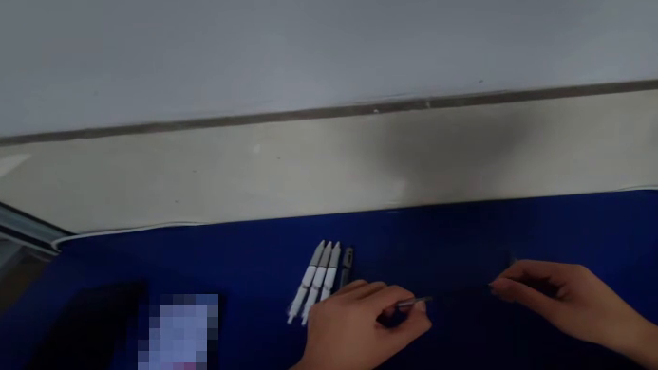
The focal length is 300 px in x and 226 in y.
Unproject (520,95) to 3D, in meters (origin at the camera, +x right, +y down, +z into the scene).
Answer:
(0.192, -0.123, 0.295)

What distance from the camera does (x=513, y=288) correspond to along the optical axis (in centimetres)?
20.4

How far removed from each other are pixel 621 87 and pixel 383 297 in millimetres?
363

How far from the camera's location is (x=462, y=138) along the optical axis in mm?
337

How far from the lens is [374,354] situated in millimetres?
208

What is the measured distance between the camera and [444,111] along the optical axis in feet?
1.063

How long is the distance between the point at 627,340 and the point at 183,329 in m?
0.458

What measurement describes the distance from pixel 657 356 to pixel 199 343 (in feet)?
1.539

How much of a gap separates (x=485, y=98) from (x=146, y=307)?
18.99 inches

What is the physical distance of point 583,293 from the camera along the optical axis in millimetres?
171

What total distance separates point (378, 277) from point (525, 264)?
0.173 m

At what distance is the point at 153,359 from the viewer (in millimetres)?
367

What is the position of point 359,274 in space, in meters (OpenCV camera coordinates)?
(0.034, 0.142, 0.352)

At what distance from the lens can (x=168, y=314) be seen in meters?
0.380

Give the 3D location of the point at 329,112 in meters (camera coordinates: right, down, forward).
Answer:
(0.006, -0.097, 0.358)

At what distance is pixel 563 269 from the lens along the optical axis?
195 mm

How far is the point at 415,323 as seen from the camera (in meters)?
0.215
